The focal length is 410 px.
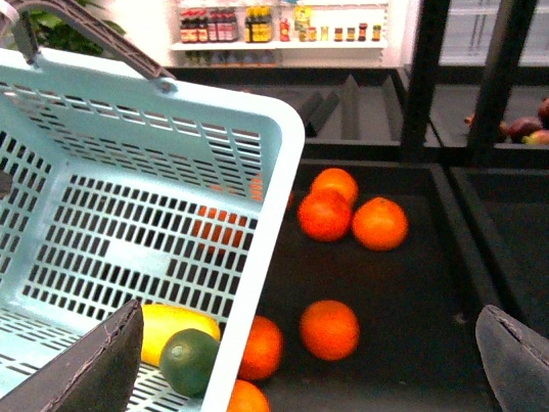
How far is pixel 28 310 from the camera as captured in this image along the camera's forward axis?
0.513 m

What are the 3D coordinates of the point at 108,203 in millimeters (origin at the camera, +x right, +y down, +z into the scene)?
(-224, -2, 551)

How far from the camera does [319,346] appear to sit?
20.61 inches

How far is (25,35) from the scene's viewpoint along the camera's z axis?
1.094 ft

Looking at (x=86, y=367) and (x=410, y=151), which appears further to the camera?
(x=410, y=151)

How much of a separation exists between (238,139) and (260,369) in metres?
0.278

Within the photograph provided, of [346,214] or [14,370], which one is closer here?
[14,370]

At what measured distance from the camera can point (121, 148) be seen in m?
0.489

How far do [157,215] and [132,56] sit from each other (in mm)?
259

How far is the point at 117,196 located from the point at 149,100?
21.8 centimetres

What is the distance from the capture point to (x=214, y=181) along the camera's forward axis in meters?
0.509

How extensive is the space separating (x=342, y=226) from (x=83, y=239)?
414 millimetres

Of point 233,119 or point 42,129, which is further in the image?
point 42,129

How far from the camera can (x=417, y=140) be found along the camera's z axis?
2.799 ft

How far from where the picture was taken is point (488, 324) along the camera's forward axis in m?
0.096

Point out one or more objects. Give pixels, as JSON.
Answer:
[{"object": "basket", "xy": [256, 232]}]

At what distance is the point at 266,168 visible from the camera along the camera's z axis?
421 mm

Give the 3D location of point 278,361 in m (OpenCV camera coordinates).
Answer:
(0.005, 0.196, 0.504)
